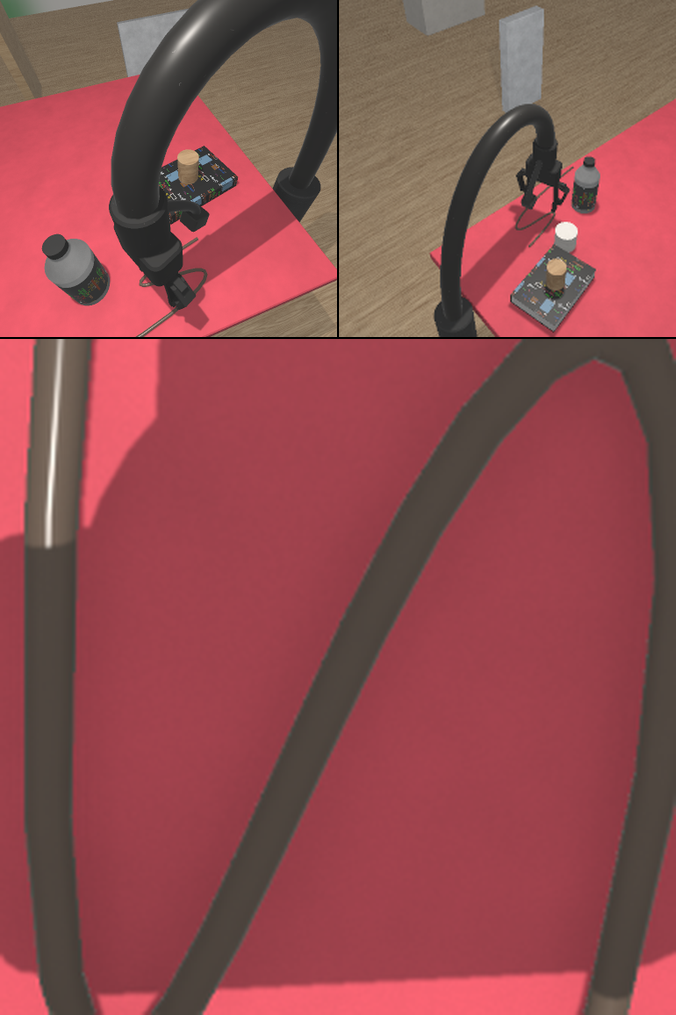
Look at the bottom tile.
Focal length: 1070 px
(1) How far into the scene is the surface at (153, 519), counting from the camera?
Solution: approx. 13.0 cm
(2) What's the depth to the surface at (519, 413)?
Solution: approx. 12.3 cm
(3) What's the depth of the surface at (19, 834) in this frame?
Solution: approx. 14.2 cm
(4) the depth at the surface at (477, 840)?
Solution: approx. 14.6 cm
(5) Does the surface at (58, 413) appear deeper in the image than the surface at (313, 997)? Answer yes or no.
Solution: no
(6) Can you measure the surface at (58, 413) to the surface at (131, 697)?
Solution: approx. 3.6 cm
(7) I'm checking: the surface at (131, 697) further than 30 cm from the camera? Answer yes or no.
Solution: no
